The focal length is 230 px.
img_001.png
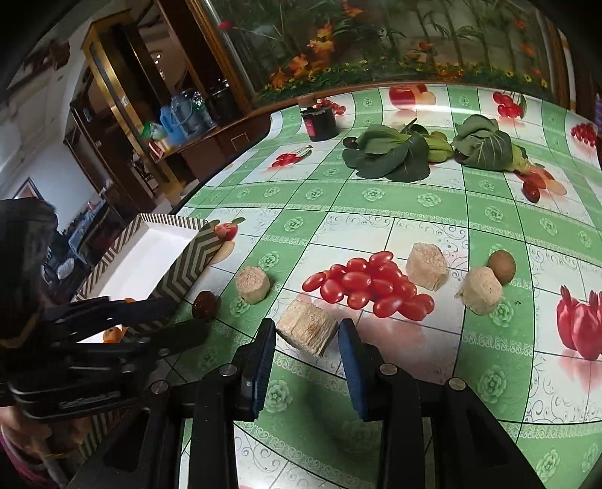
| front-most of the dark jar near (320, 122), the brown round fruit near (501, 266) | brown round fruit |
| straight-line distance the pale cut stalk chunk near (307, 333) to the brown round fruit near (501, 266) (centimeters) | 13 |
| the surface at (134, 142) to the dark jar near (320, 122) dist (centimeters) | 223 |
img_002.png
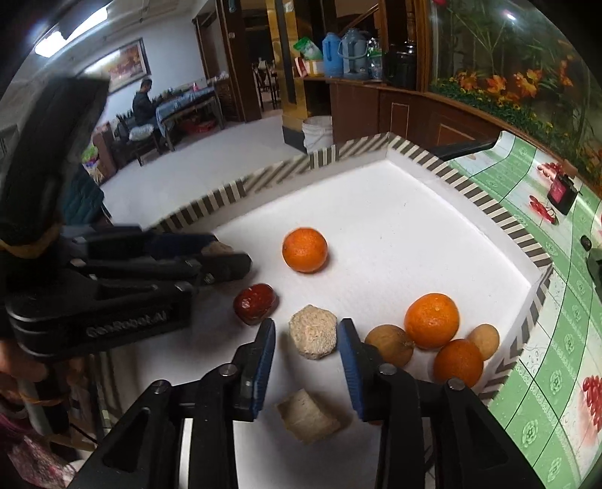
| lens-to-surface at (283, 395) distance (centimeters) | 12 |
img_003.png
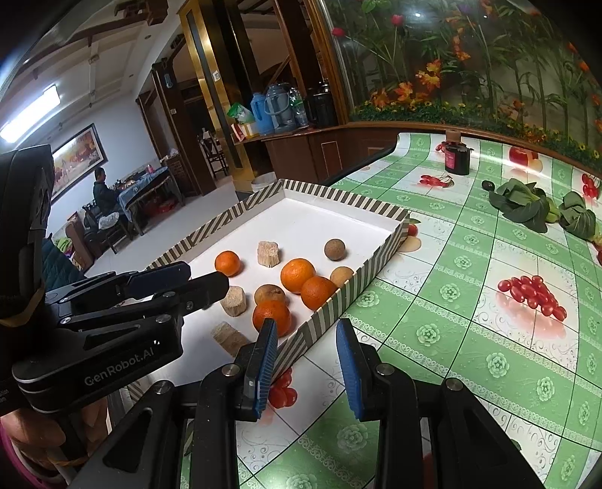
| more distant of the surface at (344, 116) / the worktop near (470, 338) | surface at (344, 116) |
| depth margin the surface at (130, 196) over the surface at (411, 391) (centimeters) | 263 |
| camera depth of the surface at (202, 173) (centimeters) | 331 |
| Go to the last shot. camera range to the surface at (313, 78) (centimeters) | 119 |
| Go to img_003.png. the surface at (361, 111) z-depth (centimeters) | 116 |
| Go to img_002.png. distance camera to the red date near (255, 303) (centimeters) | 13 |
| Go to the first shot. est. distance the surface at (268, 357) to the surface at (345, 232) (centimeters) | 14 |
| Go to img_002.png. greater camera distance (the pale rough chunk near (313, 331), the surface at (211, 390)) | pale rough chunk near (313, 331) |
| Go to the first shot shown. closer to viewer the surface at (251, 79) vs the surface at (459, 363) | surface at (459, 363) |
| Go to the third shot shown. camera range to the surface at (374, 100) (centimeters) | 107 |
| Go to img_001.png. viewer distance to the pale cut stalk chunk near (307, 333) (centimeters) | 11 |
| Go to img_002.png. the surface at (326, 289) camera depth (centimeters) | 16 |
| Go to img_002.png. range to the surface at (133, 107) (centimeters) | 210 |
